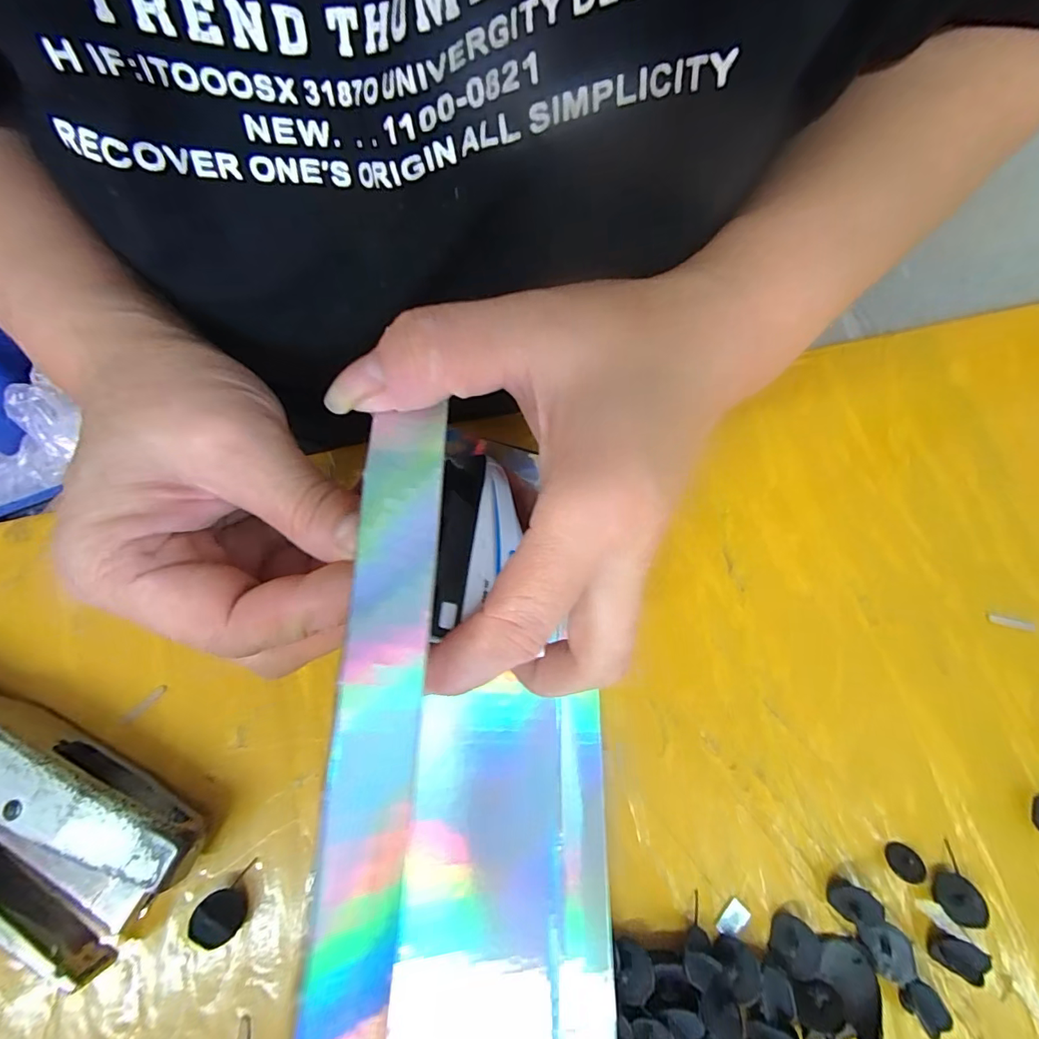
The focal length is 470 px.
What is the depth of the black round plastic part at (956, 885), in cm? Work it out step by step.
Edge pixels: (938, 865), (983, 929)
Real span ~ 3.1 cm
Span in the image = sqrt((983 - 938)**2 + (929 - 865)**2) = 78 px
Distance = focal length * real span / span in the image = 470 * 3.1 / 78 = 18.7 cm
